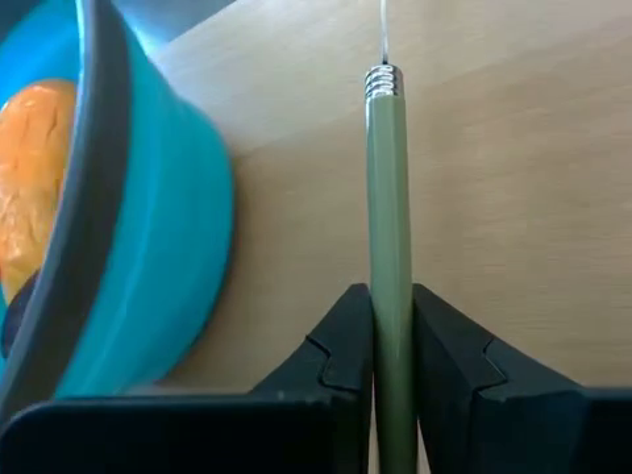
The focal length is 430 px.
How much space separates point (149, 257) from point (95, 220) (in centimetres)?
2.7

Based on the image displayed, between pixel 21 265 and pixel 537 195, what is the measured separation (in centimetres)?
20.3

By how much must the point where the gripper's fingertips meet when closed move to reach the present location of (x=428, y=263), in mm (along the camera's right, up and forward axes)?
(16, 9, 27)

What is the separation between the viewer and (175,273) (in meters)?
0.15

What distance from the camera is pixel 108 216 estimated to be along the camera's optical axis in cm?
11.1

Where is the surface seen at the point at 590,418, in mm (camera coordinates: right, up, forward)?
(23, -15, 33)

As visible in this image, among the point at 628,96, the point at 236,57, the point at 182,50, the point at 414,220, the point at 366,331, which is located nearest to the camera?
the point at 366,331

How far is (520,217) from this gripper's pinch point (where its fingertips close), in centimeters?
4.7

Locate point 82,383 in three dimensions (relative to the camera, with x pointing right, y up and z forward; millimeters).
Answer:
(-64, -40, 124)

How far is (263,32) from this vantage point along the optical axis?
208 mm

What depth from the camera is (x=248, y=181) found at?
7.59 inches

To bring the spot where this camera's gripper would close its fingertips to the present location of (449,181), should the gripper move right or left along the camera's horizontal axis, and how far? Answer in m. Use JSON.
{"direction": "right", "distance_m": 0.023}

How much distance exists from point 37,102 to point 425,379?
20.1cm

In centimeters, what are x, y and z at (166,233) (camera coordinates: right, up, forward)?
(-4.6, 0.1, 13.7)

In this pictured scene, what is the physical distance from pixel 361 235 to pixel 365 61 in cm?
7.0

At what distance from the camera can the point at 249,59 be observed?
0.21 metres

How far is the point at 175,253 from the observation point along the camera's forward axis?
143 mm

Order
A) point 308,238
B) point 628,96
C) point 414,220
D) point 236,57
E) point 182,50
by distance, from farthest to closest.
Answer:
point 182,50 → point 236,57 → point 308,238 → point 414,220 → point 628,96

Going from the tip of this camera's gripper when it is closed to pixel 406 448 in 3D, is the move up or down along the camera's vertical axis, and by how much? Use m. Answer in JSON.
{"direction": "down", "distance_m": 0.024}

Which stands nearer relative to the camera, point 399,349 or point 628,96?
point 399,349

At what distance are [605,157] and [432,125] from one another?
5.4cm

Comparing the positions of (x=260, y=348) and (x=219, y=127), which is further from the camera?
(x=219, y=127)

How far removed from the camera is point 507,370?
0.06m

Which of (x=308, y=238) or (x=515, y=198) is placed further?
(x=308, y=238)

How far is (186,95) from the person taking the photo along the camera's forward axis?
236mm

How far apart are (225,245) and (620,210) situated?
13.2cm

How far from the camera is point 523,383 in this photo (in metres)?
0.06
